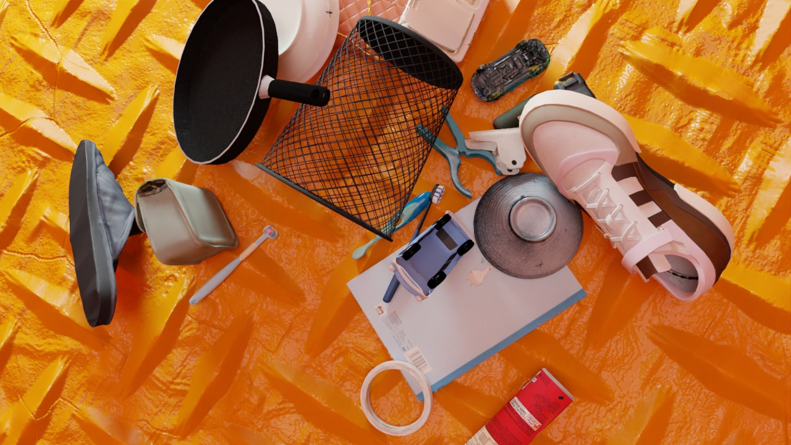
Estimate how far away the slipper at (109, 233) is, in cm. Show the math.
Edge pixels: (91, 141), (104, 325)
Physical span across the view ≈ 25.4 cm
Span in pixels = sqrt((104 - 91)^2 + (325 - 141)^2) = 184 px
Focal length ≈ 570 px
Distance = focal length * physical span / span in pixels = 570 * 25.4 / 184 = 78.7 cm
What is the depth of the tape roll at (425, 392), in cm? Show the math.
Edge pixels: (395, 360), (395, 436)
Physical span across the view ≈ 9.6 cm
Span in pixels = 436 - 360 = 76 px
Distance = focal length * physical span / span in pixels = 570 * 9.6 / 76 = 72.0 cm
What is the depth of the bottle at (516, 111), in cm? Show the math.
Edge pixels: (492, 122), (534, 96)
Physical span across the view ≈ 6.3 cm
Span in pixels = sqrt((534 - 492)^2 + (122 - 96)^2) = 49 px
Distance = focal length * physical span / span in pixels = 570 * 6.3 / 49 = 73.3 cm
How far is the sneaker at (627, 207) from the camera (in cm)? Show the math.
Edge pixels: (529, 101), (716, 282)
Physical span across the view ≈ 29.2 cm
Span in pixels = sqrt((716 - 529)^2 + (282 - 101)^2) = 260 px
Distance = focal length * physical span / span in pixels = 570 * 29.2 / 260 = 64.0 cm
